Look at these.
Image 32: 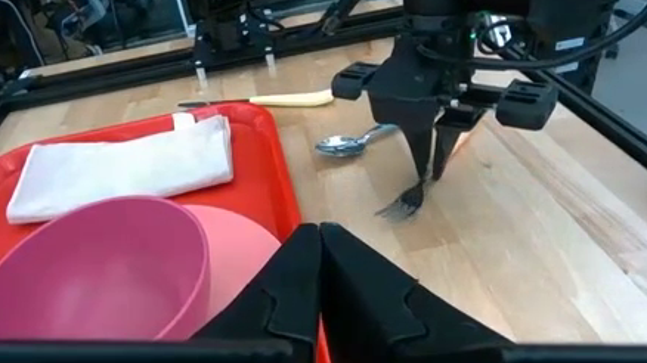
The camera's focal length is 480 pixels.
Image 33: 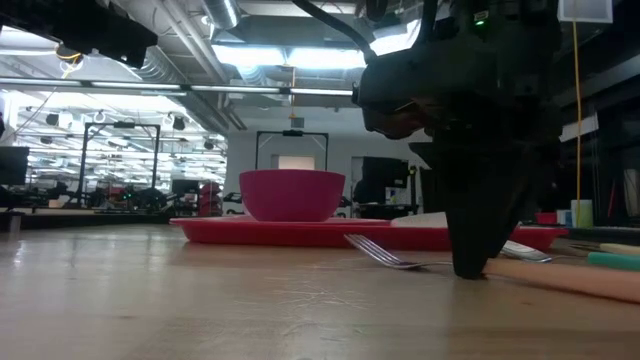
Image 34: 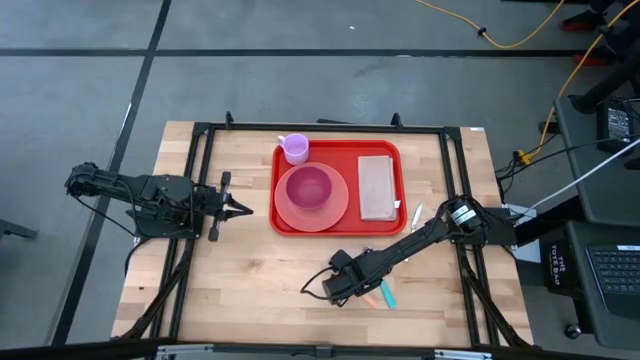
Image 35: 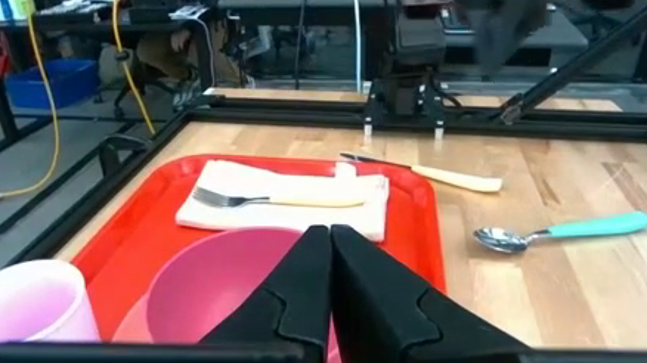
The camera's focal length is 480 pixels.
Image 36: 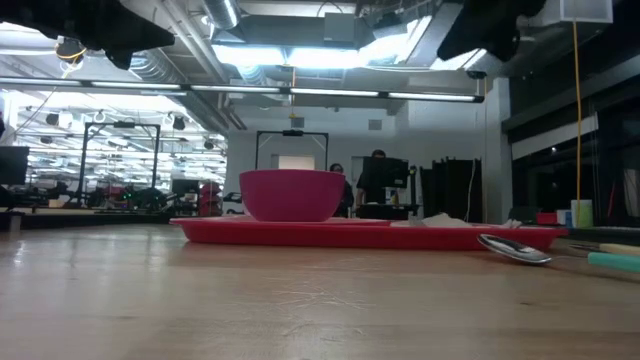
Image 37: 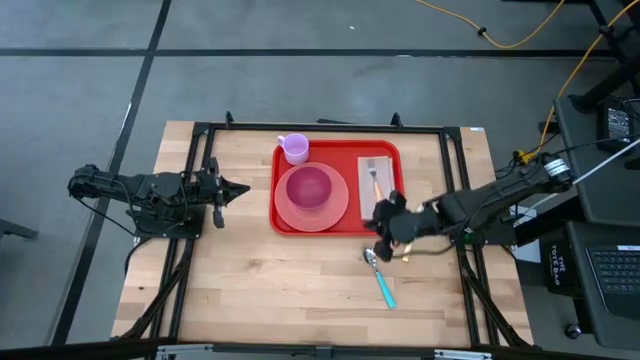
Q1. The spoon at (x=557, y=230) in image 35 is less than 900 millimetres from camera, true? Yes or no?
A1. yes

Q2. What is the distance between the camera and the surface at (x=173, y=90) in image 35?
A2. About 3164 millimetres from the camera.

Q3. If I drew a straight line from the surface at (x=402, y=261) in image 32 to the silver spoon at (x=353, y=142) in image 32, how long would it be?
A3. Around 158 millimetres.

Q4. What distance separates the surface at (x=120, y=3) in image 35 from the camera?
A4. Around 2143 millimetres.

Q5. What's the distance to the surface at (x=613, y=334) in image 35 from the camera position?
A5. That's 417 millimetres.

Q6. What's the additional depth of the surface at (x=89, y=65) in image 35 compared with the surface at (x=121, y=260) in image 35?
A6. By about 2839 millimetres.

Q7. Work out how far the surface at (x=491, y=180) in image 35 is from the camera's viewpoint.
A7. Approximately 613 millimetres.

